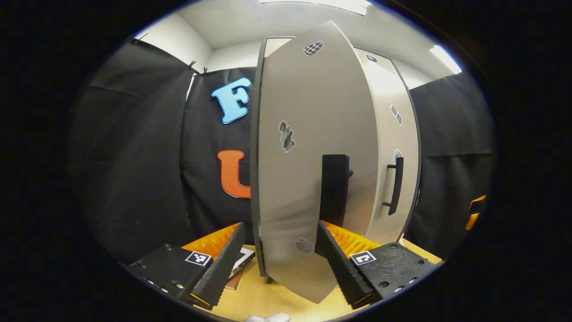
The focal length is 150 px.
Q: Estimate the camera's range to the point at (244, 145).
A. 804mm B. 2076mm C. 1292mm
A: A
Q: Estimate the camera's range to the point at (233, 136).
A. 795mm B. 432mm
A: A
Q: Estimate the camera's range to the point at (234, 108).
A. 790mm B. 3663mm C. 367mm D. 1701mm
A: A
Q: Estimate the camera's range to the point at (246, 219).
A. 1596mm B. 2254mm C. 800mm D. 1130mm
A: C
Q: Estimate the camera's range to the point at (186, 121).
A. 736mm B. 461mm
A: A
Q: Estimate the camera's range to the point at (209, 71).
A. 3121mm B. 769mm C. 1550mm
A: B
